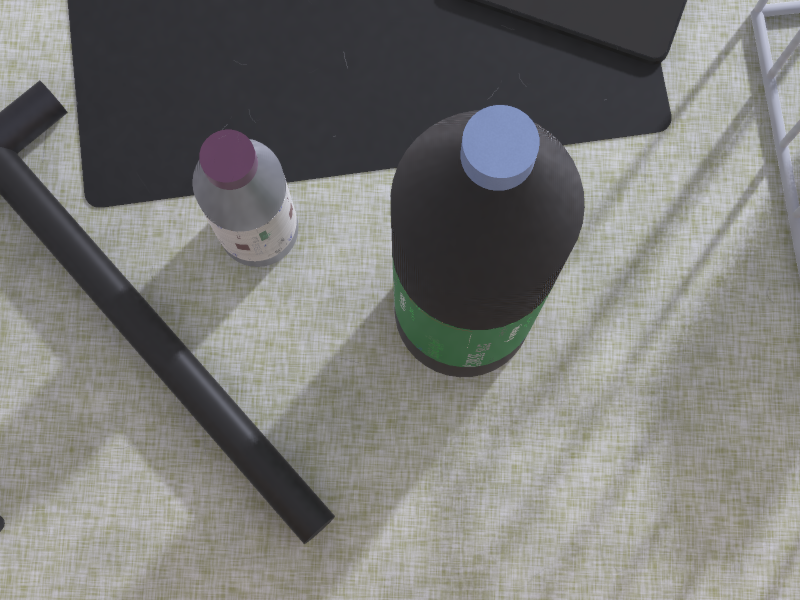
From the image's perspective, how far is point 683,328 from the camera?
766 millimetres

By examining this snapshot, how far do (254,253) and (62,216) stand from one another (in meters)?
0.127

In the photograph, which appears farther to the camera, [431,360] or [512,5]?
[512,5]

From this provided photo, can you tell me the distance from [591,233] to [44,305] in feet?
1.168

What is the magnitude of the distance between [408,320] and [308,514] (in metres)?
0.138

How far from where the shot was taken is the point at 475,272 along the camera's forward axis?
521mm

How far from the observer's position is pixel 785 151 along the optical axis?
0.781 meters

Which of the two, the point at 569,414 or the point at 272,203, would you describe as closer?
the point at 272,203

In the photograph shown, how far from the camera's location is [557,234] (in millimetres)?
522

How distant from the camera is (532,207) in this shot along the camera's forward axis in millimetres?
498

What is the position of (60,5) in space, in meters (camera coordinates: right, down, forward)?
(-0.231, -0.200, 0.816)

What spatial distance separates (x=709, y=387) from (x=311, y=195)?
11.16 inches

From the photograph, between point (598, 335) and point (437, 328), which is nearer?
point (437, 328)

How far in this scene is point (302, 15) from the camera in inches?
31.99

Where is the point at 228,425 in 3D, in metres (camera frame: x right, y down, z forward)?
(-0.104, 0.076, 0.728)

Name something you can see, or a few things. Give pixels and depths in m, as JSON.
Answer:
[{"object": "bottle", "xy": [479, 236], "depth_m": 0.504}]

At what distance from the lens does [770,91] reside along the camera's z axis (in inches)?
31.14

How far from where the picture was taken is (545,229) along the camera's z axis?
1.683 ft
